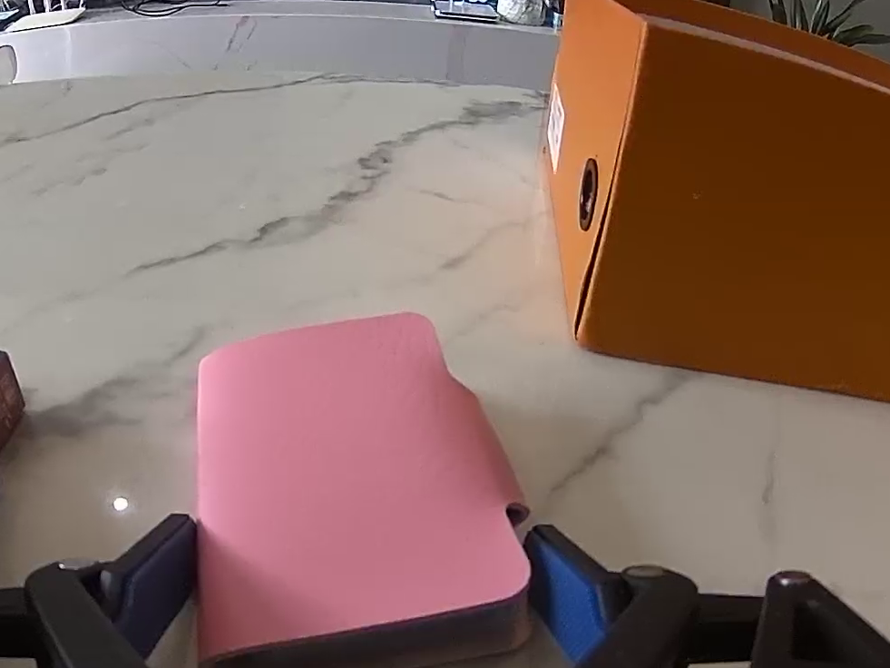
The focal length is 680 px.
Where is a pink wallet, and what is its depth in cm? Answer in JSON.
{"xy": [357, 483], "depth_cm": 14.0}
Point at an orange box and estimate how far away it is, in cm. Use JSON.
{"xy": [761, 209], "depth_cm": 18.8}
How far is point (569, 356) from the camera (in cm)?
23.4
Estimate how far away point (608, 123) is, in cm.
21.0
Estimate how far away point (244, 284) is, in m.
0.263
